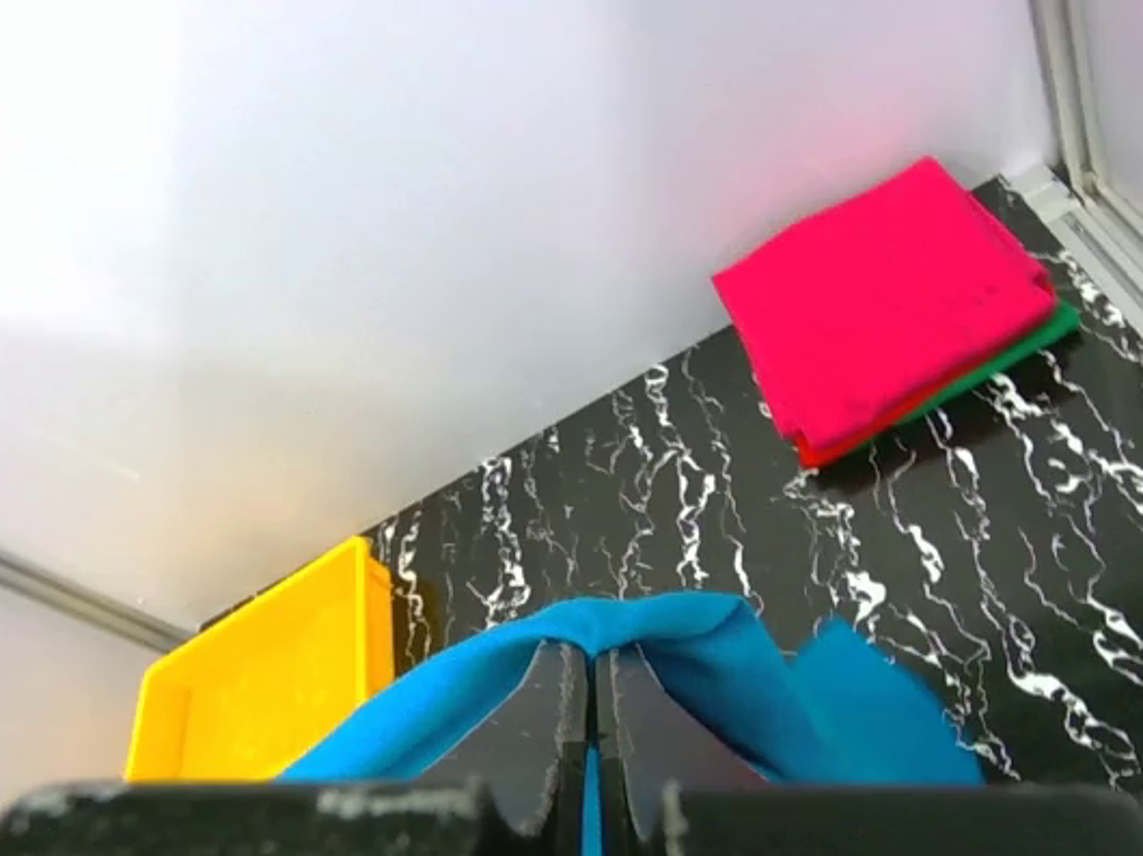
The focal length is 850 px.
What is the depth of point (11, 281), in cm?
71.8
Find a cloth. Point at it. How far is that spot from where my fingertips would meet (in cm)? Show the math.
Where the fingertips would meet: pixel (591, 637), depth ~ 14.9 cm
Cloth: pixel (898, 290), depth ~ 68.4 cm
Ahead = object depth - fingertip depth = 68.4 - 14.9 = 53.5 cm
Right of the fingertips ~ 24.3 cm
Down from the fingertips ~ -21.2 cm
Distance = sqrt(ahead**2 + right**2 + down**2) = sqrt(53.5**2 + 24.3**2 + (-21.2)**2) = 62.5 cm
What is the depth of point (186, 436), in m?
0.89
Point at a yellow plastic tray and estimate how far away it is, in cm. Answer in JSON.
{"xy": [251, 691], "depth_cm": 101.1}
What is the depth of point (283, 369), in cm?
83.8
